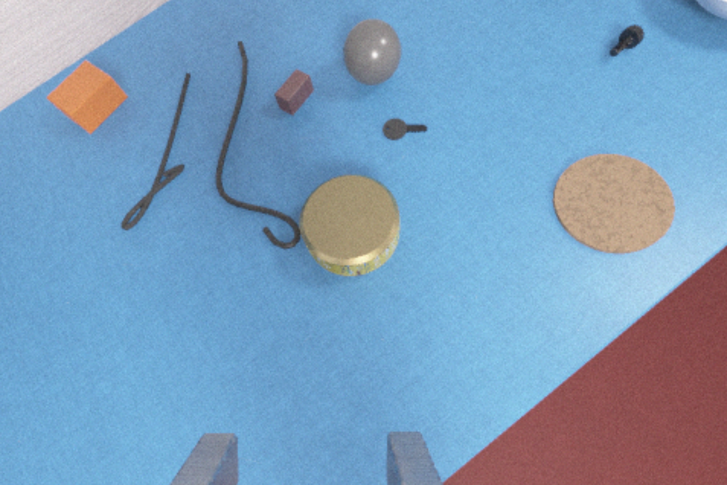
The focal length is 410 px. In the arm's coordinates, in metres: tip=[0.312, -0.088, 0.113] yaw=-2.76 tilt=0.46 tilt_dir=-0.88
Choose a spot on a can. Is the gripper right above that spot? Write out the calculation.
Can: pixel (351, 224)
Going straight down, the gripper lands at: (357, 437)
Error right in the image ≈ 0.002 m
Error up in the image ≈ 0.165 m
Image right, in the arm's axes = (cos(yaw), sin(yaw)) = (cos(-2.76), sin(-2.76)) = (-0.928, -0.372)
Image up, in the arm's axes = (-sin(yaw), cos(yaw)) = (0.372, -0.928)
Move = error right * image right + error up * image up = 0.002 * (-0.928, -0.372) + 0.165 * (0.372, -0.928) = (0.060, -0.154) m
Goal = tip + move = (0.312, -0.088) + (0.060, -0.154) = (0.372, -0.242) m
Distance to move = sqrt(0.060^2 + (-0.154)^2) = 0.165 m
Lined up (within 0.02 m)? 0.165 >= 0.02, so no
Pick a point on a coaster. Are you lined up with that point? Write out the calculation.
Coaster: pixel (613, 203)
Going straight down, the gripper lands at: (357, 437)
Error right in the image ≈ 0.220 m
Error up in the image ≈ 0.184 m
Image right, in the arm's axes = (cos(yaw), sin(yaw)) = (cos(-2.76), sin(-2.76)) = (-0.928, -0.372)
Image up, in the arm's axes = (-sin(yaw), cos(yaw)) = (0.372, -0.928)
Move = error right * image right + error up * image up = 0.220 * (-0.928, -0.372) + 0.184 * (0.372, -0.928) = (-0.136, -0.253) m
Goal = tip + move = (0.312, -0.088) + (-0.136, -0.253) = (0.176, -0.341) m
Distance to move = sqrt((-0.136)^2 + (-0.253)^2) = 0.287 m
Lined up (within 0.02 m)? 0.287 >= 0.02, so no
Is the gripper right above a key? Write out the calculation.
Key: pixel (400, 128)
Going straight down, the gripper lands at: (357, 437)
Error right in the image ≈ 0.047 m
Error up in the image ≈ 0.281 m
Image right, in the arm's axes = (cos(yaw), sin(yaw)) = (cos(-2.76), sin(-2.76)) = (-0.928, -0.372)
Image up, in the arm's axes = (-sin(yaw), cos(yaw)) = (0.372, -0.928)
Move = error right * image right + error up * image up = 0.047 * (-0.928, -0.372) + 0.281 * (0.372, -0.928) = (0.061, -0.278) m
Goal = tip + move = (0.312, -0.088) + (0.061, -0.278) = (0.373, -0.366) m
Distance to move = sqrt(0.061^2 + (-0.278)^2) = 0.285 m
Lined up (within 0.02 m)? 0.285 >= 0.02, so no
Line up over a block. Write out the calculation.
Block: pixel (294, 92)
Going straight down, the gripper lands at: (357, 437)
Error right in the image ≈ -0.054 m
Error up in the image ≈ 0.321 m
Image right, in the arm's axes = (cos(yaw), sin(yaw)) = (cos(-2.76), sin(-2.76)) = (-0.928, -0.372)
Image up, in the arm's axes = (-sin(yaw), cos(yaw)) = (0.372, -0.928)
Move = error right * image right + error up * image up = -0.054 * (-0.928, -0.372) + 0.321 * (0.372, -0.928) = (0.170, -0.278) m
Goal = tip + move = (0.312, -0.088) + (0.170, -0.278) = (0.482, -0.366) m
Distance to move = sqrt(0.170^2 + (-0.278)^2) = 0.326 m
Already lined up (within 0.02 m)? 0.326 >= 0.02, so no
